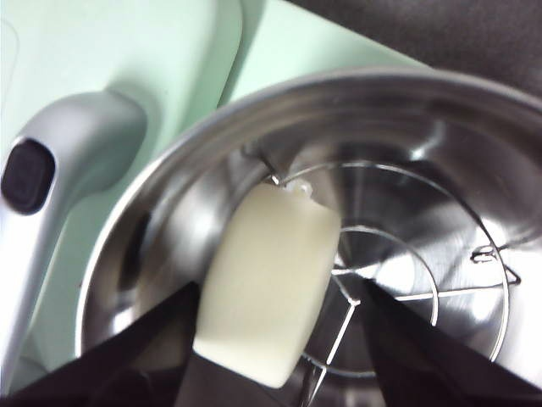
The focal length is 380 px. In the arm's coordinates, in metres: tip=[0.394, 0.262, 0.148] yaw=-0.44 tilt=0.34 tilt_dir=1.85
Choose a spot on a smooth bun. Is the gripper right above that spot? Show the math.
Smooth bun: at (271, 245)
Where the gripper would land: (280, 294)
Gap right in the image ≈ 0.001 m
Gap up in the image ≈ 0.019 m
Image right, in the arm's axes = (cos(yaw), sin(yaw)) = (cos(-0.44), sin(-0.44)) = (0.905, -0.426)
Image up, in the arm's axes = (-sin(yaw), cos(yaw)) = (0.426, 0.905)
Move = gap right × image right + gap up × image up = 0.001 × (0.905, -0.426) + 0.019 × (0.426, 0.905) = (0.009, 0.017) m
New position = tip + move = (0.394, 0.262) + (0.009, 0.017) = (0.403, 0.279) m
Distance to move = √(0.009² + 0.017²) = 0.019 m
Lined up (within 0.02 m)? 0.019 < 0.02, so yes
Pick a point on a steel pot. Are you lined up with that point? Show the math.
Steel pot: at (406, 85)
Where the gripper would land: (280, 294)
Gap right in the image ≈ 0.033 m
Gap up in the image ≈ 0.060 m
Image right, in the arm's axes = (cos(yaw), sin(yaw)) = (cos(-0.44), sin(-0.44)) = (0.905, -0.426)
Image up, in the arm's axes = (-sin(yaw), cos(yaw)) = (0.426, 0.905)
Move = gap right × image right + gap up × image up = 0.033 × (0.905, -0.426) + 0.060 × (0.426, 0.905) = (0.055, 0.040) m
New position = tip + move = (0.394, 0.262) + (0.055, 0.040) = (0.449, 0.302) m
Distance to move = √(0.055² + 0.040²) = 0.068 m
Lined up (within 0.02 m)? 0.068 ≥ 0.02, so no
